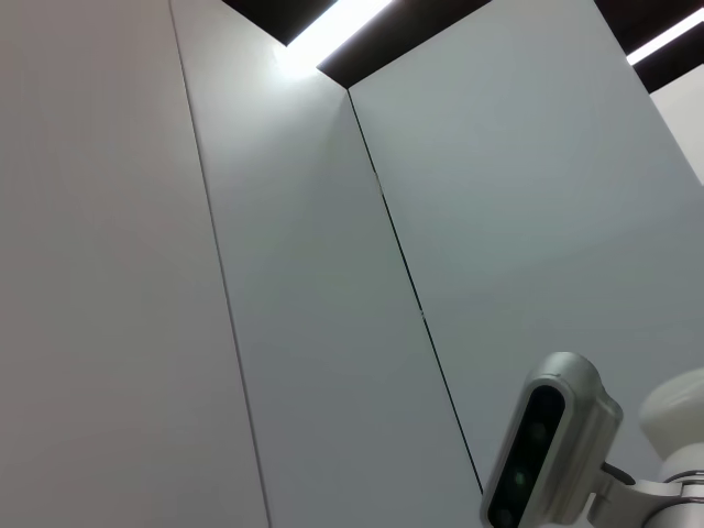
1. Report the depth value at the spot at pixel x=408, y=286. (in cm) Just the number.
98
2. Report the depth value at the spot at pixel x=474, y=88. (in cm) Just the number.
101
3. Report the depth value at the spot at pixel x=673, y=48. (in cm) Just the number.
233
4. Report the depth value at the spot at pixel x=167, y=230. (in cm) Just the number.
61
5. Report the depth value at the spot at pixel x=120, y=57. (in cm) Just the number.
69
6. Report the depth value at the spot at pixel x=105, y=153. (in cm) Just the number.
60
